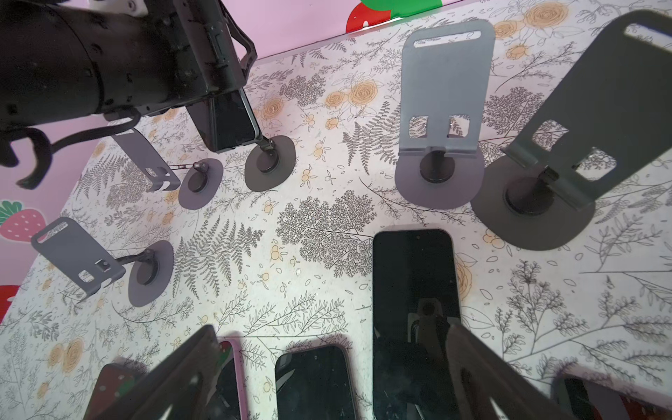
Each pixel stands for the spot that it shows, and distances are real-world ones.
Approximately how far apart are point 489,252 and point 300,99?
1.001ft

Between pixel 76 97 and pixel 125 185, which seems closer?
pixel 76 97

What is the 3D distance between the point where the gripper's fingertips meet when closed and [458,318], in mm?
142

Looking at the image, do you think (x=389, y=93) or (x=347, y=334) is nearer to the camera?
(x=347, y=334)

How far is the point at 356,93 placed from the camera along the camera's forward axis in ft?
1.063

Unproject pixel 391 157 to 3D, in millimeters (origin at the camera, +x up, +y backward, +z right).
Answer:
(50, -269, 68)

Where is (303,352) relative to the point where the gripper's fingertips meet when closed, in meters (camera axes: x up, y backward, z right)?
(-0.077, -0.122, -0.025)

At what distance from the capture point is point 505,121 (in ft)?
0.781

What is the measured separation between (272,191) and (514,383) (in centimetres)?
28.6

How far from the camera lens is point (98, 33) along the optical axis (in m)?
0.138

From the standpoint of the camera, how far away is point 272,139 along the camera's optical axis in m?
0.333

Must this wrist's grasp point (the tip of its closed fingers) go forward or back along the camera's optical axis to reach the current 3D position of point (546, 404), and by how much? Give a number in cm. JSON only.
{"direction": "back", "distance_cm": 3.7}

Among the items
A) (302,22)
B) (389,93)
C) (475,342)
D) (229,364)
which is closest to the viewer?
(475,342)

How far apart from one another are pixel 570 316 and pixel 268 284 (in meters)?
0.260

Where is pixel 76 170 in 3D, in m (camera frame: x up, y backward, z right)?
(0.076, -0.572, -0.621)

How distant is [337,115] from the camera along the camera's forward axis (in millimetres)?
321

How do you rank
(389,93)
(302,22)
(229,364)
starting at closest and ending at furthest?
(229,364) → (389,93) → (302,22)

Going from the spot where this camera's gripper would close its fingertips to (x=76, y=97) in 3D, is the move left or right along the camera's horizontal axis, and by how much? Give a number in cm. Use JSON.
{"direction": "left", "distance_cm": 14.3}

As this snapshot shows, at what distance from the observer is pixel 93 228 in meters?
0.429

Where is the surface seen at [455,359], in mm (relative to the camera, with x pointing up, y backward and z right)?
(-54, -88, 46)

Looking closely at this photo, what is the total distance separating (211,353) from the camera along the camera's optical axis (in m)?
0.091

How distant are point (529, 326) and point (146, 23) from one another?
1.143 feet

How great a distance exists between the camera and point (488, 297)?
0.626 feet

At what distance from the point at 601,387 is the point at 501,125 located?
20.4 cm

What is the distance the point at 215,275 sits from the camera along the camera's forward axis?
294 mm

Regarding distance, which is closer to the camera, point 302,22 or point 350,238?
point 350,238

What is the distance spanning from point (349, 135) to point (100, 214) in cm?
48.2
